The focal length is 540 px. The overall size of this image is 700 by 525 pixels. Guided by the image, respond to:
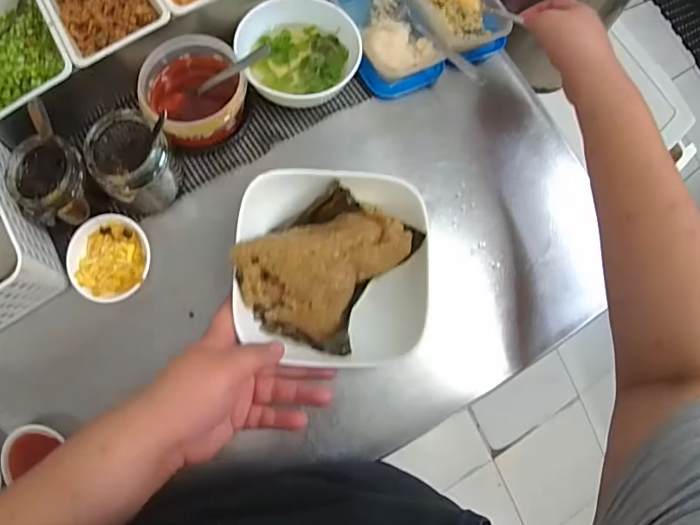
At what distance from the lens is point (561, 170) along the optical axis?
1.586 feet

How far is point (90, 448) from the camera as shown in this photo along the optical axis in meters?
0.29

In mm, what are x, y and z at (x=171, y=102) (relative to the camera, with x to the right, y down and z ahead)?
(-150, -141, 428)

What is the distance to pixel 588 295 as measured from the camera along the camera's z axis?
1.530 ft

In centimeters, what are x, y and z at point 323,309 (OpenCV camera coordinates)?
(-1.9, 3.4, 38.9)

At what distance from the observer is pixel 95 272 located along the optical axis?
40.1 cm

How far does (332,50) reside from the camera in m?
0.46

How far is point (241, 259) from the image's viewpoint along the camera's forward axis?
15.21 inches

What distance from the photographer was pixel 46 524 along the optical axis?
259 mm

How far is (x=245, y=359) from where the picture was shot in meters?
0.35

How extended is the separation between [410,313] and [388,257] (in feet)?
0.16

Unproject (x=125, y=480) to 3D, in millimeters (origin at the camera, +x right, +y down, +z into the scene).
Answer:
(-135, 137, 290)

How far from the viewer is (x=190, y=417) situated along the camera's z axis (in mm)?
312
